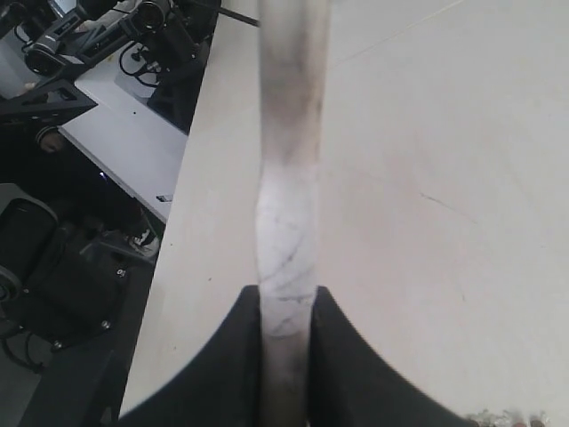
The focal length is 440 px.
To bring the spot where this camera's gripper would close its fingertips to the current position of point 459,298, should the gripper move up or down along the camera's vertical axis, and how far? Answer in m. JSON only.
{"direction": "down", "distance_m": 0.047}

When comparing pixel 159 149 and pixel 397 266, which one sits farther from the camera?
pixel 159 149

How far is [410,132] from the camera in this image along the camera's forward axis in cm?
50.7

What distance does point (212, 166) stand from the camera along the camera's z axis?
69.4 centimetres

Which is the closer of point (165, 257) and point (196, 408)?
point (196, 408)

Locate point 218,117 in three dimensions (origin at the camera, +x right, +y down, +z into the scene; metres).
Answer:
(-0.120, -0.147, 0.809)

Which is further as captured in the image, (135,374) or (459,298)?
(135,374)

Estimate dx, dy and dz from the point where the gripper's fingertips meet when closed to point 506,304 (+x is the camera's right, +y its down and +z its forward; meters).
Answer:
(0.163, 0.046, 0.203)

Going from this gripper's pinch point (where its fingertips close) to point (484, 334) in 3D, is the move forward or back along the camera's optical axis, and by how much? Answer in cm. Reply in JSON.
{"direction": "forward", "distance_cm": 19.6}

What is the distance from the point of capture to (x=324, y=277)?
42.5cm

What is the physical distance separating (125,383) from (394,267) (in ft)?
0.992

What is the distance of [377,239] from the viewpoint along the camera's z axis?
424mm

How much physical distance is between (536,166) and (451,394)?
0.215 m

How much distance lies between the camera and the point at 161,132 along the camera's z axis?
1.316m

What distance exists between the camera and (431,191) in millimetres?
431

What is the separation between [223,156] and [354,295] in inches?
14.81

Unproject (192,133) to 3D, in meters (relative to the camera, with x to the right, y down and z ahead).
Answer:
(-0.170, -0.119, 0.820)

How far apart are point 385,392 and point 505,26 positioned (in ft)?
1.972

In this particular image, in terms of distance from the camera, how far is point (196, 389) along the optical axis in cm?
7.0

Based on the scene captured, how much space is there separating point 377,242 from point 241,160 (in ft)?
0.984

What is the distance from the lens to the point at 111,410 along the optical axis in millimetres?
438

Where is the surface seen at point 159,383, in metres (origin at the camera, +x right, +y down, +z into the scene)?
(-0.122, 0.184, 0.435)

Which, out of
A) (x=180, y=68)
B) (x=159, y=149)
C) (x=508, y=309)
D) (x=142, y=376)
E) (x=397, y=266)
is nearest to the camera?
(x=508, y=309)

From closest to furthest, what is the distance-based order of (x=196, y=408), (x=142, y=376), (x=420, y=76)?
(x=196, y=408), (x=142, y=376), (x=420, y=76)

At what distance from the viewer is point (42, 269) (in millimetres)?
441

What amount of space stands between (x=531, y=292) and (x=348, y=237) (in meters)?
0.170

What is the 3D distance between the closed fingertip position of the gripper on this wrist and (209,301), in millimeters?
381
